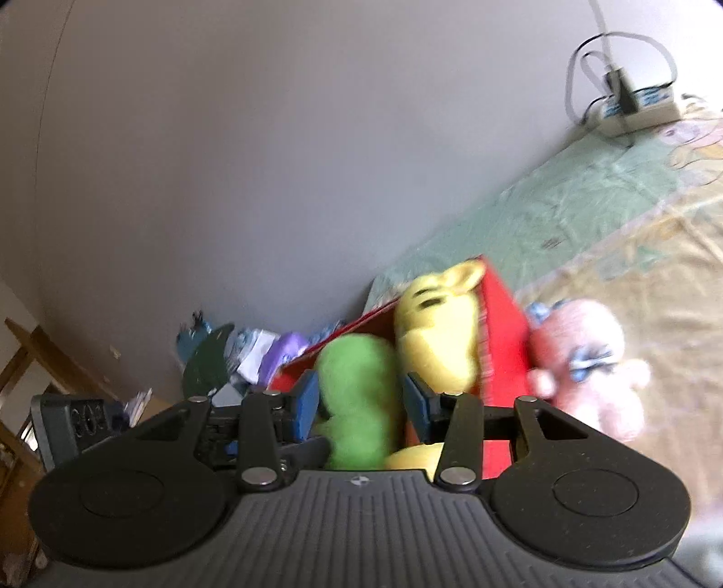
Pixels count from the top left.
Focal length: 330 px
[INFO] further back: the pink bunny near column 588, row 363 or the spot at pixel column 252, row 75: spot at pixel column 252, row 75
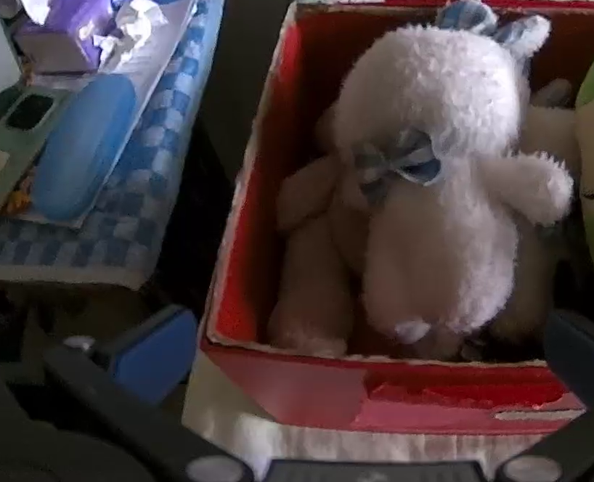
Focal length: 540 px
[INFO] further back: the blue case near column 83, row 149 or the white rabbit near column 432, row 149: blue case
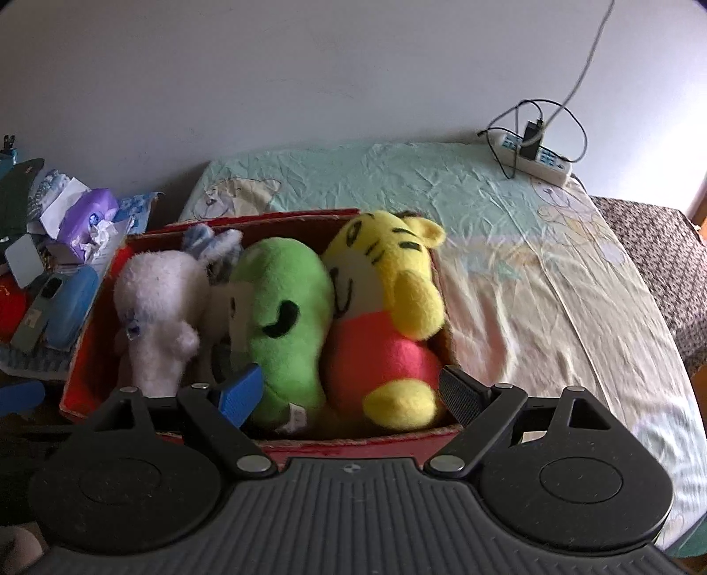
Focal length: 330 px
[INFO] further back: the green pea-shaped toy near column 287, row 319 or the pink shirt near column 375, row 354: pink shirt
